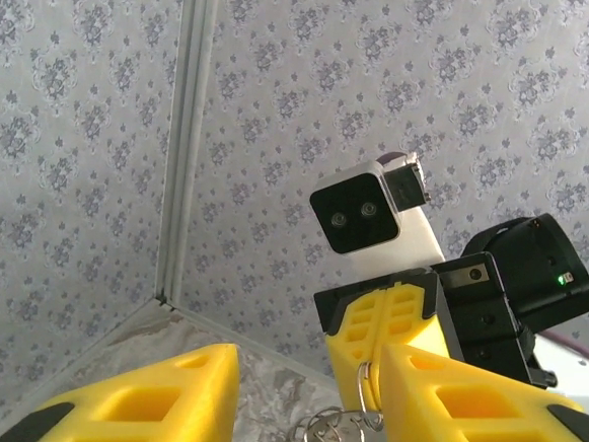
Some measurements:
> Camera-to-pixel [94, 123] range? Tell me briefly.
Pixel [94, 123] appears at a camera distance of 57.1 cm.
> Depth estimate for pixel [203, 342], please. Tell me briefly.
Pixel [203, 342] is at a depth of 81.5 cm.
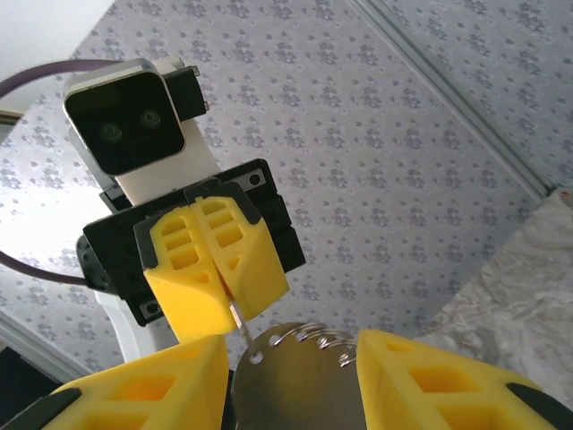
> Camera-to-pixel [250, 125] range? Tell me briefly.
Pixel [250, 125] appears at a camera distance of 74.2 cm.
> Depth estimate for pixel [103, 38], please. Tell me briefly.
Pixel [103, 38] is at a depth of 69.5 cm.
